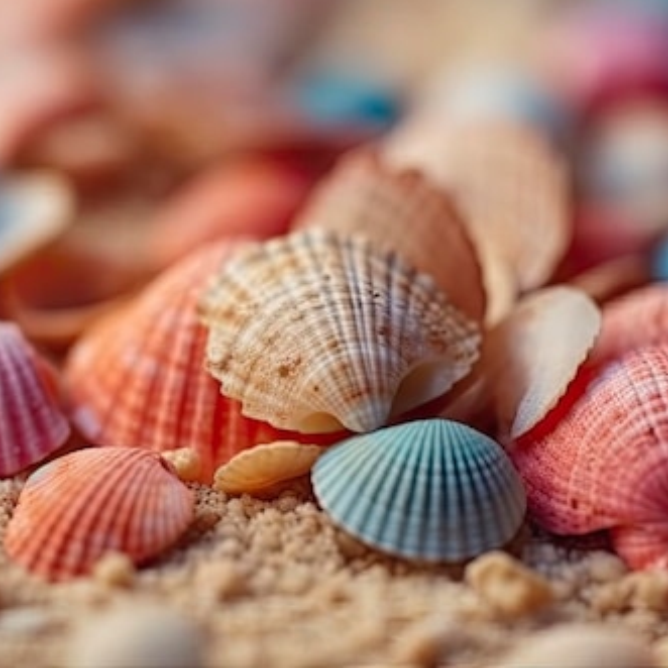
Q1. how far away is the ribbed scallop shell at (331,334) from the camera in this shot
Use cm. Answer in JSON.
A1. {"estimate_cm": 23.7}

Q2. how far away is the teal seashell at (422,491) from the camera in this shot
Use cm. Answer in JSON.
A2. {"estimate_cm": 22.3}

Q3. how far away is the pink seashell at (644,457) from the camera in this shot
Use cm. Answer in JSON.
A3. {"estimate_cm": 22.8}

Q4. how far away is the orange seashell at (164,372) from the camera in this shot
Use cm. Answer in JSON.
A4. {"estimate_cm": 24.9}

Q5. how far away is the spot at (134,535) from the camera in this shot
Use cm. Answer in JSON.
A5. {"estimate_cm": 22.4}

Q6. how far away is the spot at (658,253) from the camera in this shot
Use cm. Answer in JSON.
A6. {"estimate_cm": 30.1}

